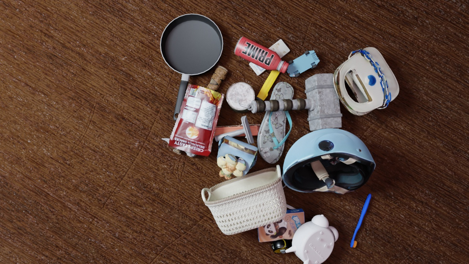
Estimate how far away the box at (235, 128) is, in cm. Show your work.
Edge pixels: (214, 130), (258, 130)
Physical size parallel to the image plane ~ 14.2 cm
Size in the image = 258 - 214 = 44 px
Focal length ~ 340 px
Distance = focal length * physical size / size in the image = 340 * 14.2 / 44 = 109.7 cm
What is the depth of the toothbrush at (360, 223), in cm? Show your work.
Edge pixels: (369, 193), (352, 247)
Physical size parallel to the image plane ~ 18.1 cm
Size in the image = sqrt((369 - 352)**2 + (247 - 193)**2) = 57 px
Distance = focal length * physical size / size in the image = 340 * 18.1 / 57 = 108.0 cm
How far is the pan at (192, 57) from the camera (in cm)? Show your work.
Edge pixels: (198, 14), (175, 120)
Physical size parallel to the image plane ~ 35.4 cm
Size in the image = sqrt((198 - 175)**2 + (120 - 14)**2) = 108 px
Distance = focal length * physical size / size in the image = 340 * 35.4 / 108 = 111.4 cm
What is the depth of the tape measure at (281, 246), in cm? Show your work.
Edge pixels: (271, 245), (291, 245)
Physical size parallel to the image plane ~ 6.3 cm
Size in the image = 291 - 271 = 20 px
Distance = focal length * physical size / size in the image = 340 * 6.3 / 20 = 107.1 cm
